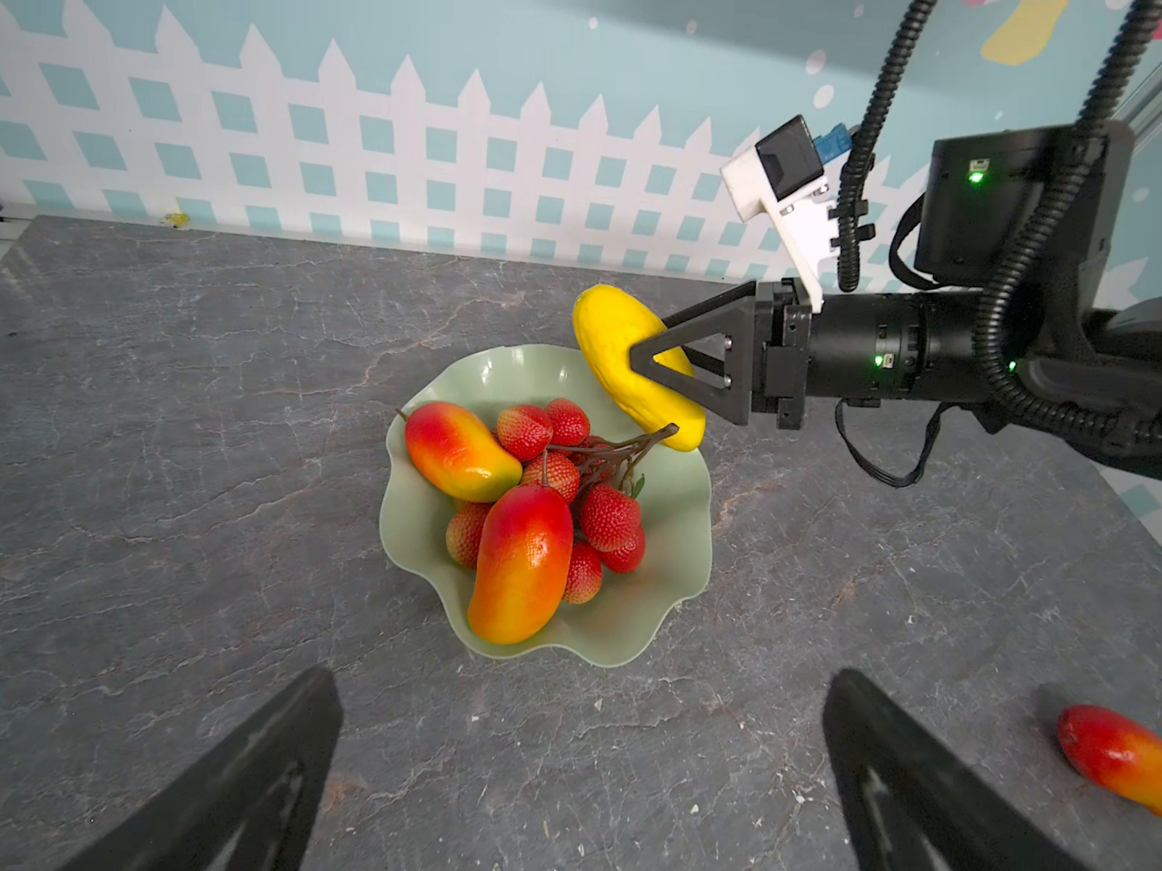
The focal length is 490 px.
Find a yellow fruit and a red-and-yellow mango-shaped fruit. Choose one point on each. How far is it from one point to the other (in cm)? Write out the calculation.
Yellow fruit: at (615, 322), depth: about 31.1 cm
Red-and-yellow mango-shaped fruit: at (460, 459), depth: about 29.6 cm
Difference across the image: about 12.4 cm
Depth difference = 31.1 - 29.6 = 1.5 cm
Distance = sqrt(difference across the image^2 + depth difference^2) = sqrt(12.4^2 + 1.5^2) = 12.5 cm
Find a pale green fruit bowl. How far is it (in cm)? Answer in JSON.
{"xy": [605, 628], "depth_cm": 29.8}
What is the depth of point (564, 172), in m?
0.533
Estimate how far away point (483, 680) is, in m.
0.305
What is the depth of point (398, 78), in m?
0.445
